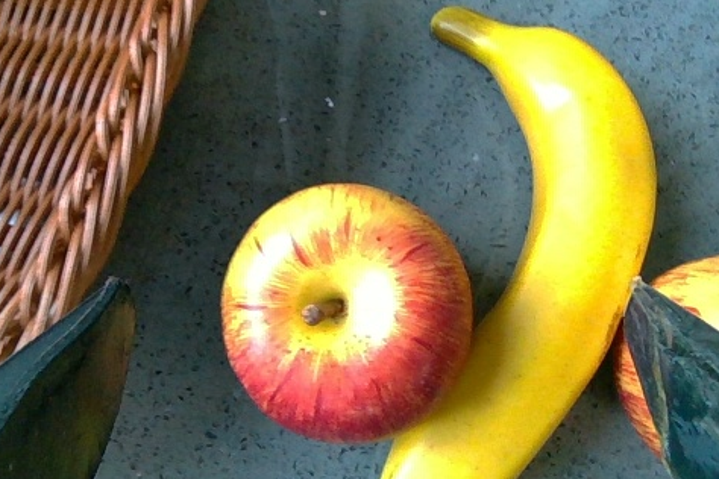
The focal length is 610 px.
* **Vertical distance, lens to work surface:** 22.6 centimeters
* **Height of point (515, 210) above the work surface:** 0.0 centimeters
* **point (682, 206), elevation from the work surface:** 0.0 centimeters
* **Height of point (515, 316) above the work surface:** 3.5 centimeters
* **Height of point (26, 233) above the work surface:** 2.2 centimeters
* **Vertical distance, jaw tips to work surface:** 12.2 centimeters
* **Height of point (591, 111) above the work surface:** 3.7 centimeters
